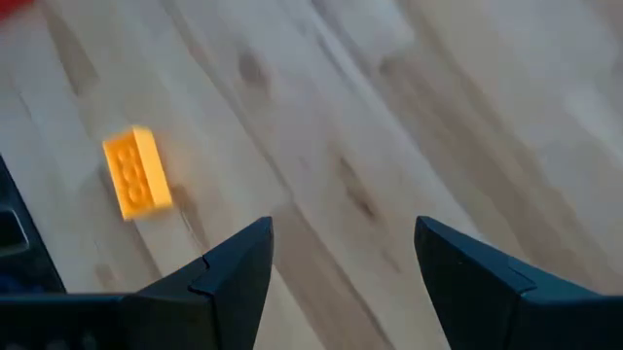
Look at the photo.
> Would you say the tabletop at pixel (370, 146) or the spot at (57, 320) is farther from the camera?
the tabletop at pixel (370, 146)
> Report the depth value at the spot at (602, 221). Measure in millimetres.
184 mm
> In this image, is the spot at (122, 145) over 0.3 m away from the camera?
no
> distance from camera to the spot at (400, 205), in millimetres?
210 mm
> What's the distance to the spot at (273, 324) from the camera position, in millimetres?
228 mm
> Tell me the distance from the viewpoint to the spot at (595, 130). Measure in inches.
7.3 in
